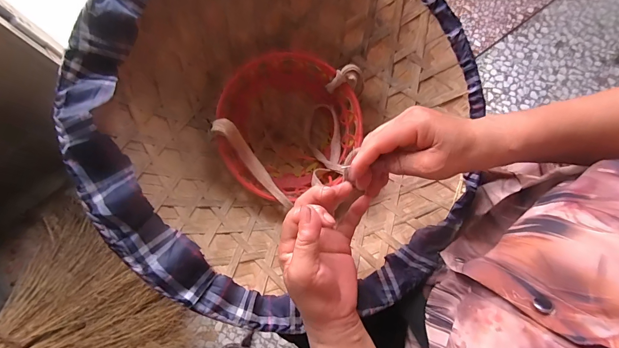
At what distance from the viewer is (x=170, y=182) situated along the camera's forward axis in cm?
36.0

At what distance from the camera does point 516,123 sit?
0.299m

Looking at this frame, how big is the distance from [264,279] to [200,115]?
210 millimetres

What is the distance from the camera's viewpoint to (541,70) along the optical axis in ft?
2.912

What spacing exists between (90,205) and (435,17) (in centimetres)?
40.9

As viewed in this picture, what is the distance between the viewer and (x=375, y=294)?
37.1 centimetres

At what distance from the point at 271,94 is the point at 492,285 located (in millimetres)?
338

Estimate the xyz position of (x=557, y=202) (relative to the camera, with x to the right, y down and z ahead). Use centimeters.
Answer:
(18.9, 2.2, 25.7)

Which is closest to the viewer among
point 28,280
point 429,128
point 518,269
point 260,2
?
point 518,269

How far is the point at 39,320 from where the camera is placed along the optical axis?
0.605m

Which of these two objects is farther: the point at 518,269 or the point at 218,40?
the point at 218,40

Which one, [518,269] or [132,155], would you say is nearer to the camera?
[518,269]

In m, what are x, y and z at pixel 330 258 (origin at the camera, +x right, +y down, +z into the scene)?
(0.020, 0.084, 0.330)

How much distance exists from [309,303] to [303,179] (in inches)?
8.05

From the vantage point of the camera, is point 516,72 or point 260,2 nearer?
point 260,2

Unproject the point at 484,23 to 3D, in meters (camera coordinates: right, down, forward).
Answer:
(0.474, -0.409, 0.914)

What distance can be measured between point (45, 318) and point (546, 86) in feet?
4.085

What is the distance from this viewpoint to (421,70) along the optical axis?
41.6 cm

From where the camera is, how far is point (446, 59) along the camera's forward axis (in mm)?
400

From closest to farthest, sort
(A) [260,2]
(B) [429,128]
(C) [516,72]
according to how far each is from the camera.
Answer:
(B) [429,128] < (A) [260,2] < (C) [516,72]

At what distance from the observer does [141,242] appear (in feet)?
0.973

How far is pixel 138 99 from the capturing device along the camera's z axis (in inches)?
13.54

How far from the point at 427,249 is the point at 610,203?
18.3cm
